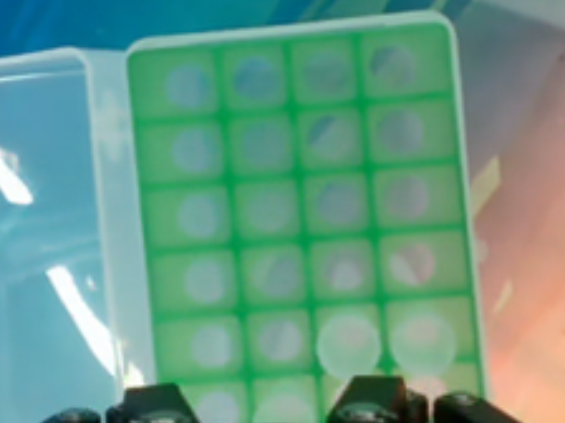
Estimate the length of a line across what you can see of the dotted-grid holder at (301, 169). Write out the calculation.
Physical size ≈ 8.4 cm
Edges: (144, 240), (468, 209)
Size in pixels = sqrt((468 - 144)^2 + (240 - 209)^2) = 325 px
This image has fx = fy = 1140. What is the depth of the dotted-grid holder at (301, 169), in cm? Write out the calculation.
Depth = focal length * physical size / size in pixels = 1140 * 8.4 / 325 = 29.5 cm
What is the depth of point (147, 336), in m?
0.30
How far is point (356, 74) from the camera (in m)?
0.29
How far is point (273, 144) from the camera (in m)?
0.29
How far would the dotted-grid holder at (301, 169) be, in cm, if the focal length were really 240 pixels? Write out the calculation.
Depth = focal length * physical size / size in pixels = 240 * 8.4 / 325 = 6.2 cm
